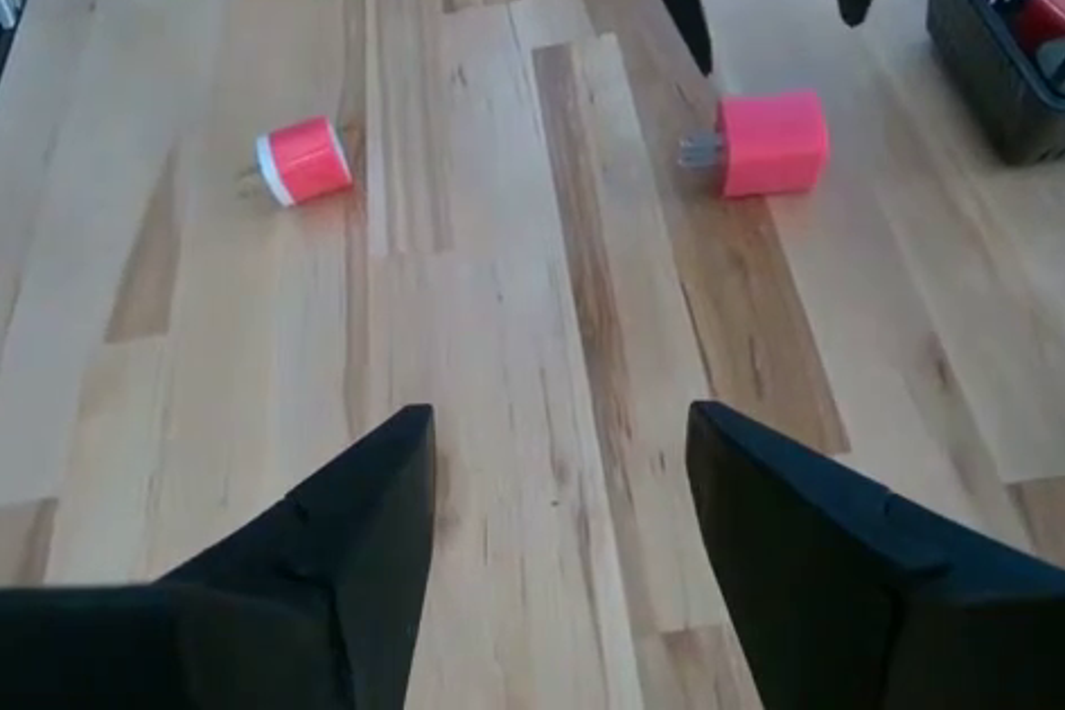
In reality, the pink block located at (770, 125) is 3.9cm wide.
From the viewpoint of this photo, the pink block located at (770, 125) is 29.2cm away.
